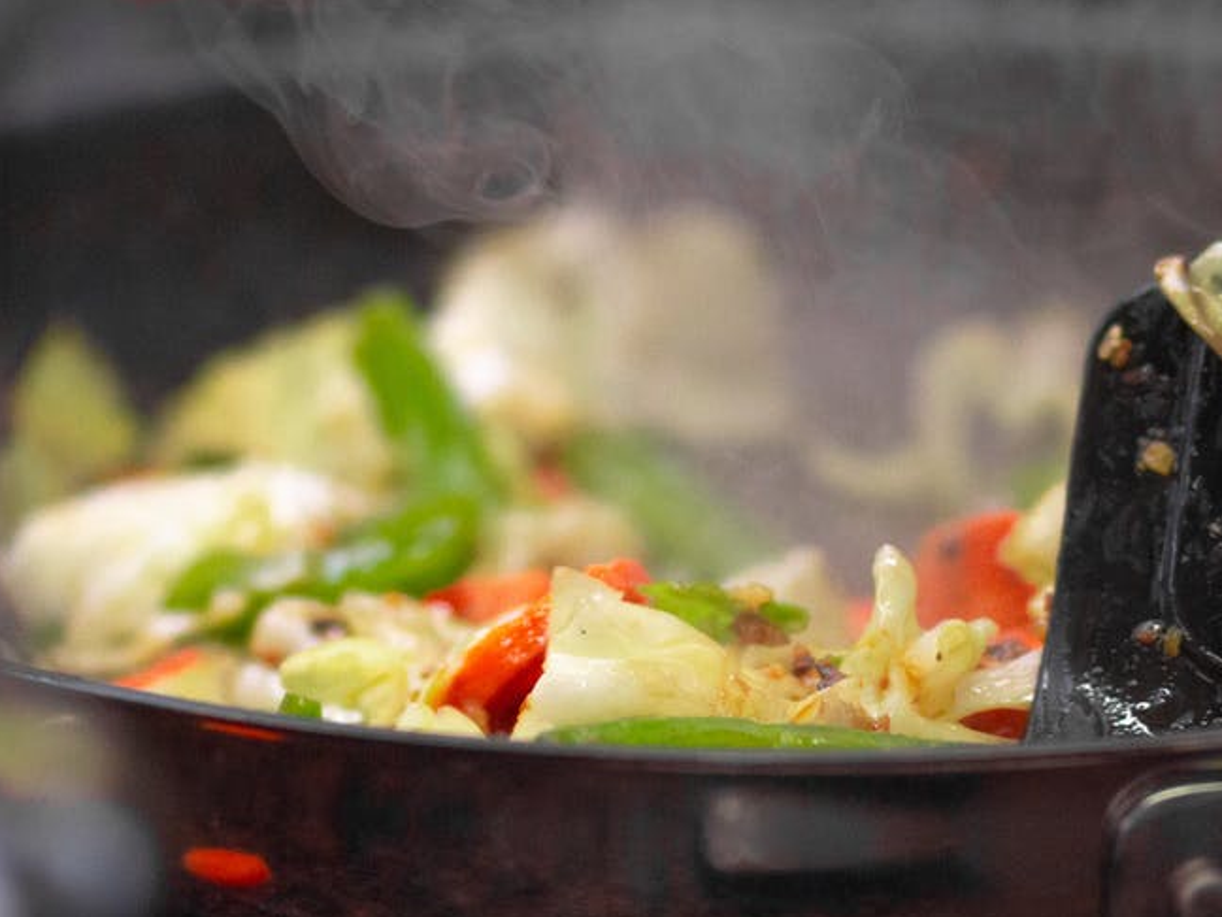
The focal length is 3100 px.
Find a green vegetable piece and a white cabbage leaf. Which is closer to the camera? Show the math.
Green vegetable piece: at (725, 734), depth ≈ 44.5 cm
White cabbage leaf: at (149, 548), depth ≈ 59.4 cm
Depths: 44.5 < 59.4
Closer to the camera: green vegetable piece
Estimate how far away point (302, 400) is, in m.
0.677
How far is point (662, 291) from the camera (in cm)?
71.2
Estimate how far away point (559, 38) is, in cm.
70.3
